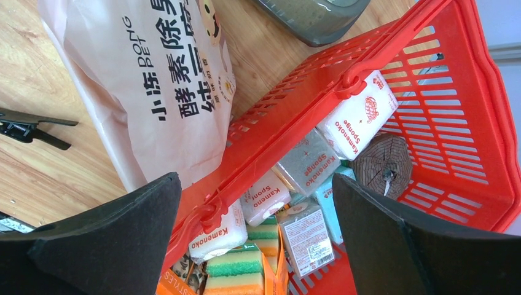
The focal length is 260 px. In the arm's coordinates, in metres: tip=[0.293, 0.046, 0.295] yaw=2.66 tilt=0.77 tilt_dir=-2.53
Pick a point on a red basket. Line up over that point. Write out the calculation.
Red basket: pixel (426, 49)
Spot straight below the gripper: (211, 147)
Error right in the image ≈ 0.245 m
Error up in the image ≈ 0.090 m
Image right, in the arm's axes = (cos(yaw), sin(yaw)) = (cos(2.66), sin(2.66)) = (-0.886, 0.463)
Image up, in the arm's axes = (-sin(yaw), cos(yaw)) = (-0.463, -0.886)
Move = error right · image right + error up · image up = 0.245 · (-0.886, 0.463) + 0.090 · (-0.463, -0.886) = (-0.259, 0.034) m
Goal = tip + move = (0.293, 0.046) + (-0.259, 0.034) = (0.034, 0.080) m
Length of the move = √((-0.259)² + 0.034²) = 0.261 m
Lined up to begin with (within 0.02 m)? 0.261 ≥ 0.02, so no
